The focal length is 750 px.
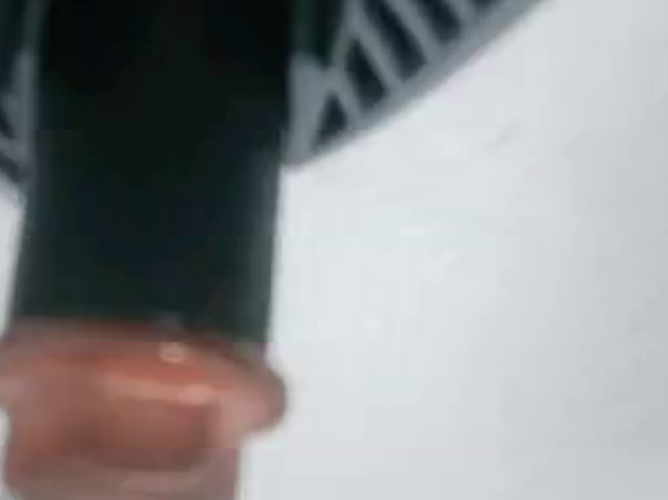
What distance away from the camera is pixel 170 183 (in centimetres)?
10.3

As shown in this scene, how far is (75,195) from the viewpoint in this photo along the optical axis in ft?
0.34

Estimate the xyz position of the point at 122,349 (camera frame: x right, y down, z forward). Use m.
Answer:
(-0.027, 0.013, 0.094)

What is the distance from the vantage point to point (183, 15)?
4.35 inches

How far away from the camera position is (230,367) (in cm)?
9.9

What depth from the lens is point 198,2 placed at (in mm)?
112

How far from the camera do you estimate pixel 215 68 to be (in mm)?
110

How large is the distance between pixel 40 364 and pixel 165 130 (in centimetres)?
3.5

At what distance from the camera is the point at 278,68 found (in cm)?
11.9

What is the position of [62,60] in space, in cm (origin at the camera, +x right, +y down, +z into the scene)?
(-4.0, -2.8, 11.1)

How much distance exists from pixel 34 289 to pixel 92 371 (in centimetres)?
1.5

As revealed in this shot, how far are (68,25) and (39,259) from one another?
36 millimetres

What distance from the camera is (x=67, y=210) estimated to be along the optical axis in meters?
0.10

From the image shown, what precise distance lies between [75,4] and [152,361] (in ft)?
0.18

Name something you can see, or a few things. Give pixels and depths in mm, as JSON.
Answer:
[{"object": "black sleeve", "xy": [157, 173], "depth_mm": 103}]
